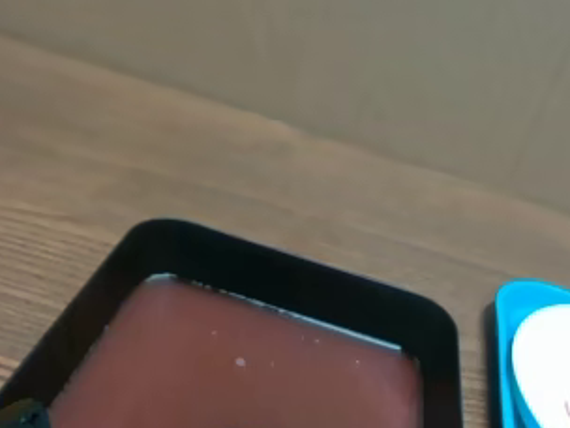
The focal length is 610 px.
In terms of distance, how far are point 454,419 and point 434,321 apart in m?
0.069

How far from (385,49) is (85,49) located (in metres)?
0.299

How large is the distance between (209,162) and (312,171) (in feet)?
0.300

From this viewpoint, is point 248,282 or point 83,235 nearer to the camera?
point 248,282

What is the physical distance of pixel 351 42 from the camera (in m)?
0.579

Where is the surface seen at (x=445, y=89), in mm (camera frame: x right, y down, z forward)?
(157, -122, 582)

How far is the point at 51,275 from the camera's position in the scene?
13.98 inches

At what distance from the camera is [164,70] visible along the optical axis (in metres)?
0.626

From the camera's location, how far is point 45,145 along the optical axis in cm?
47.1

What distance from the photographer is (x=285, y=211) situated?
0.473 meters

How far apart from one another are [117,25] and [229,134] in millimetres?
166

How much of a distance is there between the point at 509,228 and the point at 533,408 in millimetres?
250

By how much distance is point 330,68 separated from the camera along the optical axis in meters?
0.594

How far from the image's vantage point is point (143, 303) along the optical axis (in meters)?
0.346

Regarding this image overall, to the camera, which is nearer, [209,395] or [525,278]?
[209,395]

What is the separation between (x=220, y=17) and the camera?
592 mm

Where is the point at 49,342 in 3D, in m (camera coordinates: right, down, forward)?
(-0.097, 0.054, 0.265)

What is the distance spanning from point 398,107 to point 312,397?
361 mm

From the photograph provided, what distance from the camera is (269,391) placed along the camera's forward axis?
1.023ft

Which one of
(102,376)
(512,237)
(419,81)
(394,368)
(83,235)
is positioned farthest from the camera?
(419,81)

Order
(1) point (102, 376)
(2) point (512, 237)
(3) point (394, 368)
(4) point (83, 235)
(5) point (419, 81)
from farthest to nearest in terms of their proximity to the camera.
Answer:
(5) point (419, 81), (2) point (512, 237), (4) point (83, 235), (3) point (394, 368), (1) point (102, 376)

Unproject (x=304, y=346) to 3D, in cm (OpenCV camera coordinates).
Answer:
(1.2, 7.5, 34.6)

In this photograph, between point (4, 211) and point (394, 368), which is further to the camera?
point (4, 211)
